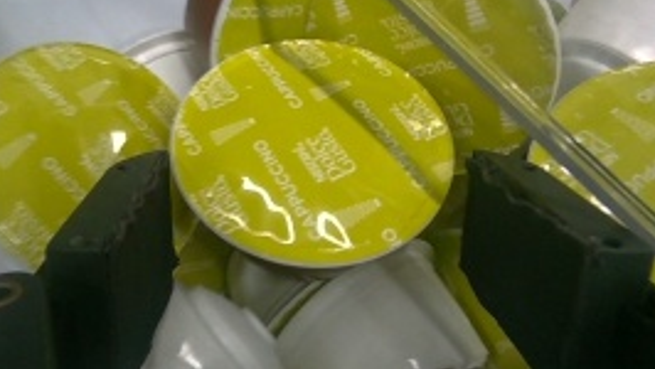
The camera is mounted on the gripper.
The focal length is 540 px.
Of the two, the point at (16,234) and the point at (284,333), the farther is the point at (284,333).
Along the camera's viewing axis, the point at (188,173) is 0.08 meters out.
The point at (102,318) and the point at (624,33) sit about 0.12 meters from each other.
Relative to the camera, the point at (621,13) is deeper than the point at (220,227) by 0.05 meters.
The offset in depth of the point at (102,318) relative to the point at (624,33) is -0.06 meters.
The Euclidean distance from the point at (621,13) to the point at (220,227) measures 0.10 meters.
